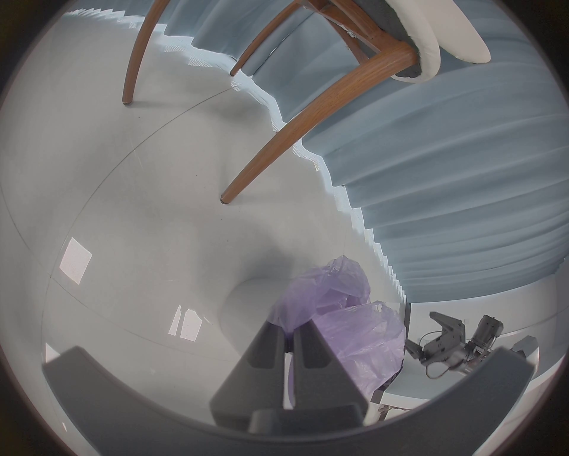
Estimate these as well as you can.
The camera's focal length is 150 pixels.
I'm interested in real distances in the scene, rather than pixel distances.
Prompt: What's the length of the vector from the point at (255, 169) to the point at (300, 265)?
Response: 13.7 in.

Prompt: Need depth of the point at (327, 101) from the camera.
Response: 5.5 in.

Prompt: From this vantage point, how far off is the point at (300, 265)?
Response: 19.5 in.

Prompt: camera to the point at (264, 200) longer than camera to the point at (391, 177)? (Y/N)
Response: N.

Prompt: So how far away from us is the point at (359, 187) in this picture?
Response: 28.0 in.

Prompt: Tell me the distance from the viewpoint to the point at (255, 169).
Response: 9.6 in.

Prompt: I want to know how far the point at (272, 154) is from the camera.
Response: 8.5 in.

